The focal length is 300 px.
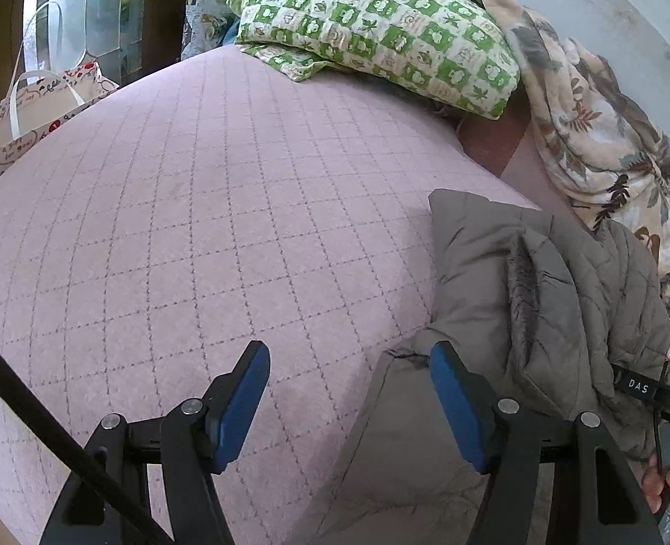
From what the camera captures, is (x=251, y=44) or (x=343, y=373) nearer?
(x=343, y=373)

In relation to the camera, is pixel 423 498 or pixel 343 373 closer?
pixel 423 498

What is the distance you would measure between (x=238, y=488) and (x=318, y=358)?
9.7cm

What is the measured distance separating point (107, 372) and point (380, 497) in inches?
6.73

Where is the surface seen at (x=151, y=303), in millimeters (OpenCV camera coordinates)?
(-123, 21, 173)

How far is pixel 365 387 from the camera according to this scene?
0.609 feet

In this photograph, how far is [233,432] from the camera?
0.072 m

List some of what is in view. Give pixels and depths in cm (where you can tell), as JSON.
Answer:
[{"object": "grey quilted jacket", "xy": [538, 283], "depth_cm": 16.5}, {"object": "paper gift bag", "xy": [26, 108]}, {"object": "pink quilted bed", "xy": [206, 215], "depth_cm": 22.8}, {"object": "floral blanket", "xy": [611, 147]}, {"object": "green checked pillow", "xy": [377, 25], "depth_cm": 32.6}]

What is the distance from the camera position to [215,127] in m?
0.300

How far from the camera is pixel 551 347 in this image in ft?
0.476

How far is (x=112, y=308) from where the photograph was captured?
0.161m

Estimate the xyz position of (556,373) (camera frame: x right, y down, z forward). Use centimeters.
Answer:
(13.8, 6.5, 14.3)

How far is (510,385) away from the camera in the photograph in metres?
0.160

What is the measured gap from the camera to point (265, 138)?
0.309 m

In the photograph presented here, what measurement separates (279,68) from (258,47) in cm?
8.8

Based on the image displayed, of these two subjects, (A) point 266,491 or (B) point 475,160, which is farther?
(B) point 475,160

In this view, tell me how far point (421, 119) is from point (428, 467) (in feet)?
1.607

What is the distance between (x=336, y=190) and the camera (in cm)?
28.9
